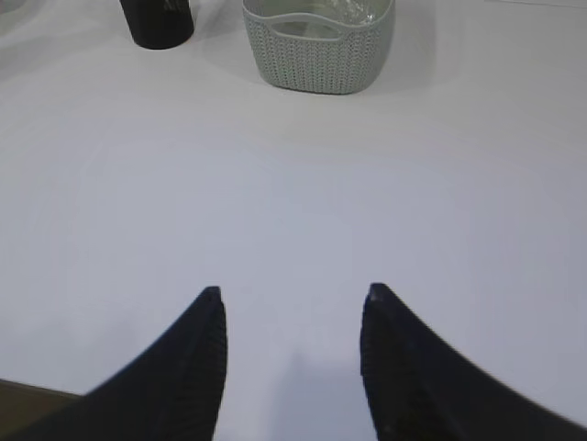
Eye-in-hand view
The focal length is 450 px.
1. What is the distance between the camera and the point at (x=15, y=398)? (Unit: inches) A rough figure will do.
12
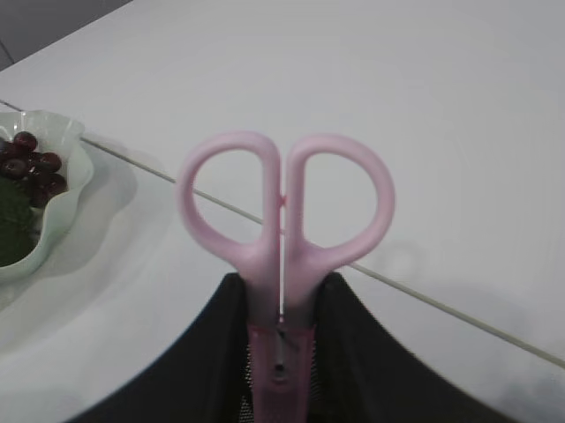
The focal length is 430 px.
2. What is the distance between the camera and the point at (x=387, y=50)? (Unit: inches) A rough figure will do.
20
